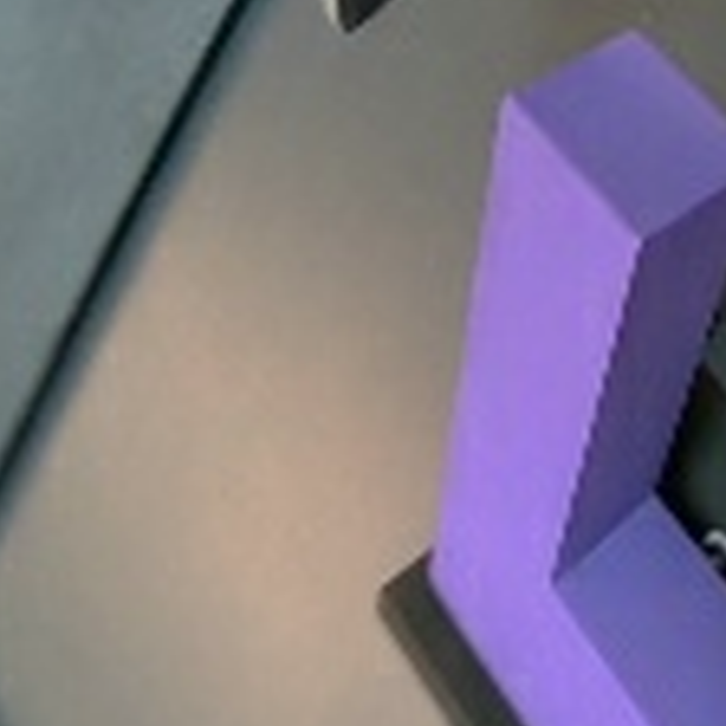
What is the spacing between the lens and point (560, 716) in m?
0.196

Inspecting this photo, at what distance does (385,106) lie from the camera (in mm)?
285

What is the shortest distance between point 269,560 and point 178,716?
47 mm

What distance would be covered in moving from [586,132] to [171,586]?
0.659 feet

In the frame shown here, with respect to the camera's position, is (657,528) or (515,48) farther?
(515,48)

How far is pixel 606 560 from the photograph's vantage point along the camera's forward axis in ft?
0.619

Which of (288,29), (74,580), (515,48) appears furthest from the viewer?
(74,580)

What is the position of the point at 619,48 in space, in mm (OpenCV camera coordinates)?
(43, -39, 164)

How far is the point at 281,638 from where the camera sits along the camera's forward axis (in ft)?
0.941

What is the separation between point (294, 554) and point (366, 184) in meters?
0.080

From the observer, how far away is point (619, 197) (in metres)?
0.143

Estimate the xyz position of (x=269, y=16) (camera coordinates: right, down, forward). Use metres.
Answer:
(-0.027, -0.079, 0.314)

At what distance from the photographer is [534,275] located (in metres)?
0.160

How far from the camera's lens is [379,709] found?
26.6 centimetres

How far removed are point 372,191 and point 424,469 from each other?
6.2 cm

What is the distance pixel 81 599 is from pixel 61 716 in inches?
1.11

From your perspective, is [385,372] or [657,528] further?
[385,372]

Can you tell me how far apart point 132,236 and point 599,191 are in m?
0.223

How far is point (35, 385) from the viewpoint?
0.347m

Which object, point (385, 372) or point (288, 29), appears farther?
point (288, 29)

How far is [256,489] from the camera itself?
298 mm

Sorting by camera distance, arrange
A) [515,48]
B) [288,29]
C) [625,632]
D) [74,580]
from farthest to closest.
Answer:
[74,580] → [288,29] → [515,48] → [625,632]

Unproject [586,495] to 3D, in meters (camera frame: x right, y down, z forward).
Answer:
(0.039, 0.018, 0.174)
